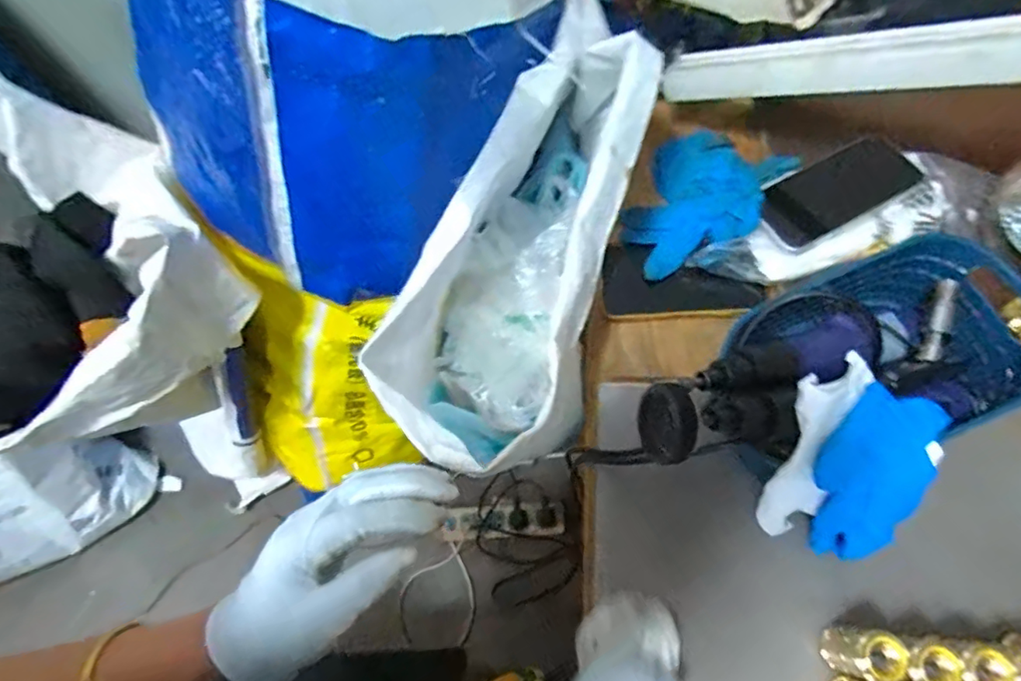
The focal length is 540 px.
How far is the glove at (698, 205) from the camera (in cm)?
50.7
